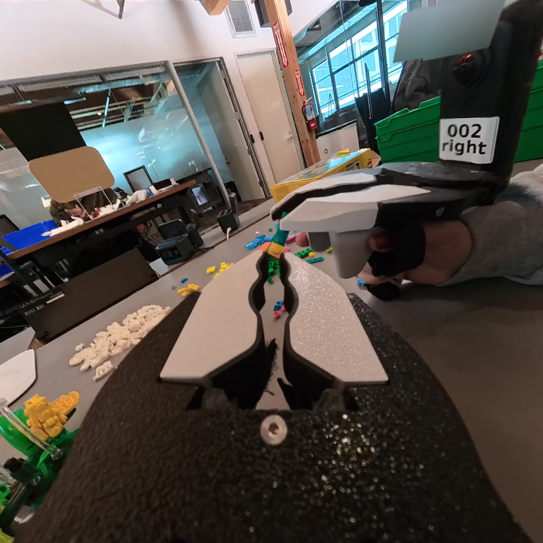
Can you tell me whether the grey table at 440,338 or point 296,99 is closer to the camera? grey table at 440,338
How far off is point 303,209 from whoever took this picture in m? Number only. 0.136
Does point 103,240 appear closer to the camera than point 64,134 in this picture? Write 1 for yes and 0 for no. 0
